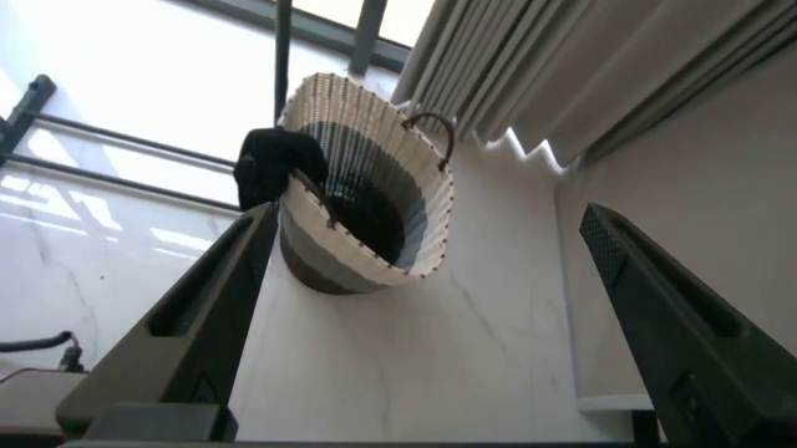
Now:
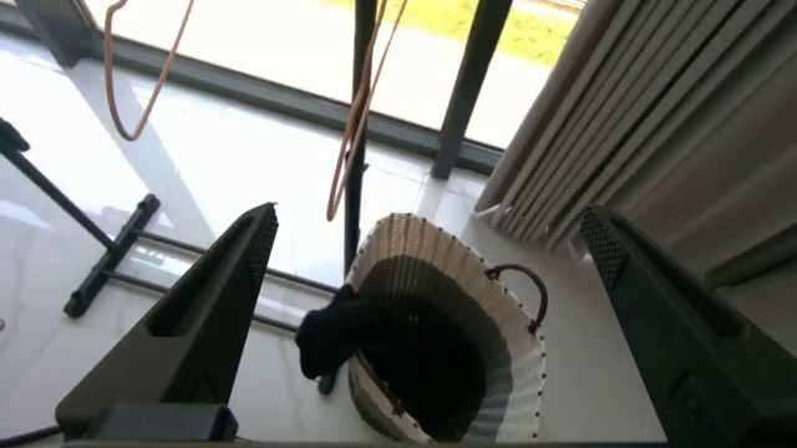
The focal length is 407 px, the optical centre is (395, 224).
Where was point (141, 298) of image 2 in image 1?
[47, 180]
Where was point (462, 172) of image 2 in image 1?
[377, 69]
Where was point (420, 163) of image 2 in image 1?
[338, 60]
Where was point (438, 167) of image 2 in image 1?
[355, 63]
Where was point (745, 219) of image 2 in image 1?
[608, 97]
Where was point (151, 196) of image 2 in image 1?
[44, 76]
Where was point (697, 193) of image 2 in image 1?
[574, 75]
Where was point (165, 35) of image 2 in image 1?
out of view
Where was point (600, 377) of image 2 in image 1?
[503, 242]
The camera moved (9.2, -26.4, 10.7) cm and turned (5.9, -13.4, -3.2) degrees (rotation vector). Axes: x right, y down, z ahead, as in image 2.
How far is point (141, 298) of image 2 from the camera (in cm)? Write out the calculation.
Same point in image 1: (47, 180)
Lens distortion: small
Without the rotation = (47, 180) rotated by (-5.9, 13.4, 3.2) degrees = (189, 212)
Parallax in y = 212 - 298 = -86 px
Pixels from centre = 212 - 224 = -12 px
Depth = (focal length × move down - pixels from centre × move ahead) / parallax = (407 × (-26.4) - (-12) × 10.7) / (-86) = (-10744.8 - (-128.4)) / (-86) = -10616.4 / (-86) = 123.4 cm
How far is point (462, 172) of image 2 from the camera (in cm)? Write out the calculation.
Same point in image 1: (377, 69)
Lens distortion: small
Without the rotation = (377, 69) rotated by (-5.9, 13.4, 3.2) degrees = (480, 115)
Parallax in y = 115 - 172 = -57 px
Pixels from centre = 115 - 224 = -109 px
Depth = (focal length × move down - pixels from centre × move ahead) / parallax = (407 × (-26.4) - (-109) × 10.7) / (-57) = (-10744.8 - (-1166.3)) / (-57) = -9578.5 / (-57) = 168.0 cm
